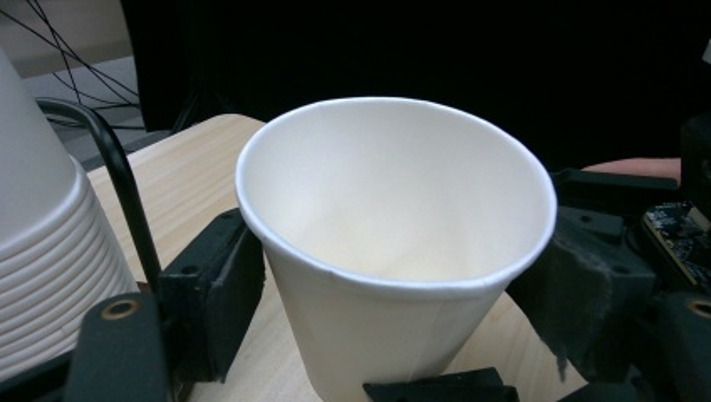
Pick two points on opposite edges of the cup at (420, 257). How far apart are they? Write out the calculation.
Real span ≈ 7.0 cm
Edge pixels: (355, 97), (458, 349)
Span in pixels = √((458 − 355)² + (349 − 97)²) = 272 px
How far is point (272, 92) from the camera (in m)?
0.869
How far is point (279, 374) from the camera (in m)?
0.190
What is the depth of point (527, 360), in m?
0.208
